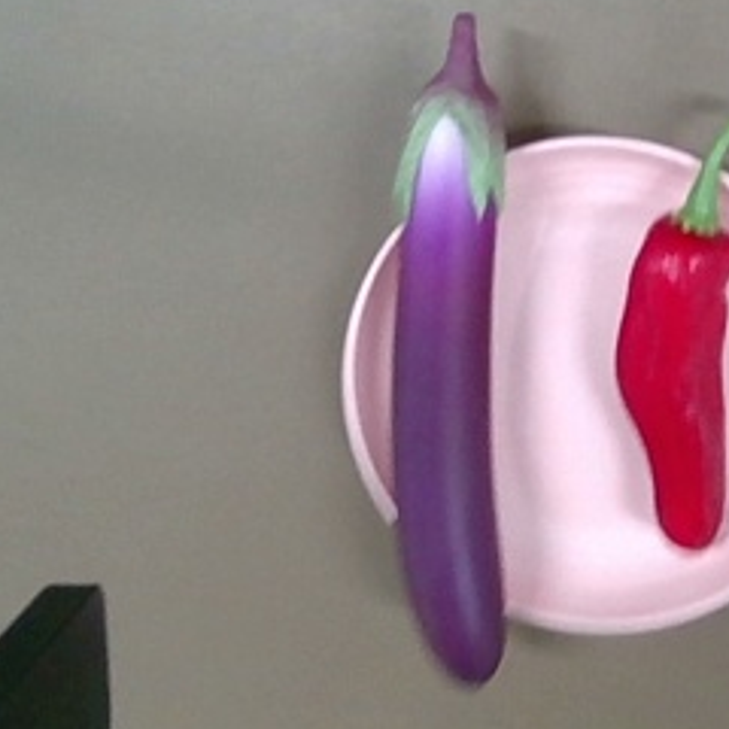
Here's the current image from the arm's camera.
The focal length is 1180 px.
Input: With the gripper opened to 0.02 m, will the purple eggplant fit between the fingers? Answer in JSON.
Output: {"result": false}
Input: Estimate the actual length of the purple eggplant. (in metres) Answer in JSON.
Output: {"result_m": 0.233}
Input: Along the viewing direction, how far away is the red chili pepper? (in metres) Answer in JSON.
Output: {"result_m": 0.439}
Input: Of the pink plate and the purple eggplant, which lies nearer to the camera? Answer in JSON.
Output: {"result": "purple eggplant"}
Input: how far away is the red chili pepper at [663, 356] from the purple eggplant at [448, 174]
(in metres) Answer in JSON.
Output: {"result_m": 0.107}
